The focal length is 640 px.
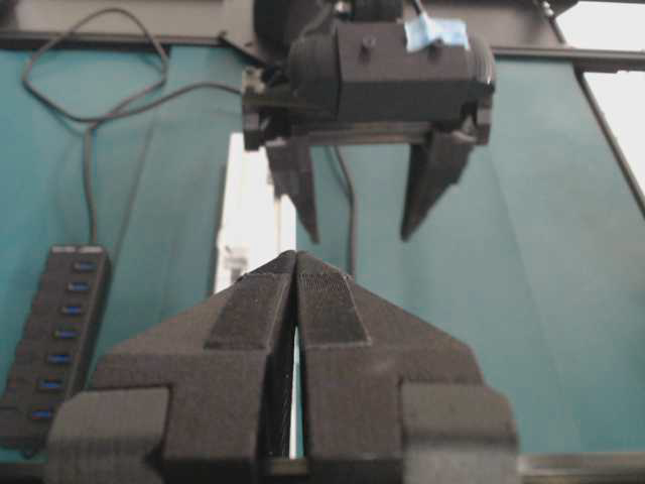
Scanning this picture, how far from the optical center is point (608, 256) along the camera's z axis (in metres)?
0.469

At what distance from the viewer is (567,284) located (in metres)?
0.455

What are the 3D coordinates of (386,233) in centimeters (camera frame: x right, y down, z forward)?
(6.5, 0.2, 48.9)

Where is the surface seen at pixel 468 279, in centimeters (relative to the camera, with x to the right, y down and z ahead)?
(11.9, 3.4, 46.6)

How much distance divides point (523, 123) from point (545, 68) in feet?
0.256

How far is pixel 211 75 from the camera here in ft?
1.852

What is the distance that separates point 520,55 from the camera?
1.941 ft

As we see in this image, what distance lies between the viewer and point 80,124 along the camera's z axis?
540mm

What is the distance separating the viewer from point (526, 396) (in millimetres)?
415

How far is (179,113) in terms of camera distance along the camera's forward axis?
0.544m

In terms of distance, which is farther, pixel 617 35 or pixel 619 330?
pixel 617 35

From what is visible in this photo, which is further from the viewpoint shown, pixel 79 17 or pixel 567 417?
pixel 79 17

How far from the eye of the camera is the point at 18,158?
51.8 centimetres

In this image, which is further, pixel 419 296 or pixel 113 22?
pixel 113 22

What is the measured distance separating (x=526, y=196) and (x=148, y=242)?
280 mm

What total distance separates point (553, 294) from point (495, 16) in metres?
0.300

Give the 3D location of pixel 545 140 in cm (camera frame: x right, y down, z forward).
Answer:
(20.2, -7.2, 54.2)

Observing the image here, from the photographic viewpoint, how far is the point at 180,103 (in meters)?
0.552

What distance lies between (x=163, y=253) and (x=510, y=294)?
0.240 meters

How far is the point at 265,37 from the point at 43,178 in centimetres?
21.7

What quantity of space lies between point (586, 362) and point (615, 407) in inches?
1.26
